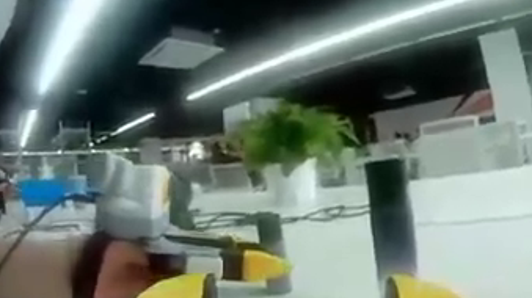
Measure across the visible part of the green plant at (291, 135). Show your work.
Real size ~ 18.2 cm
Opposite edges: (280, 104), (301, 162)
Size in pixels = sqrt((301 - 280)**2 + (162 - 104)**2) = 62 px
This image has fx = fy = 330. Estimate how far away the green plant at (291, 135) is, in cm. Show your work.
Depth = focal length * real size / size in pixels = 330 * 18.2 / 62 = 96.9 cm
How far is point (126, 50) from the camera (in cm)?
376.9
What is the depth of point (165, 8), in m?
3.137
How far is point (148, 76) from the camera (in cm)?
456.4
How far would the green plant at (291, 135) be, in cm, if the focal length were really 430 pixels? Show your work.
Depth = focal length * real size / size in pixels = 430 * 18.2 / 62 = 126.2 cm
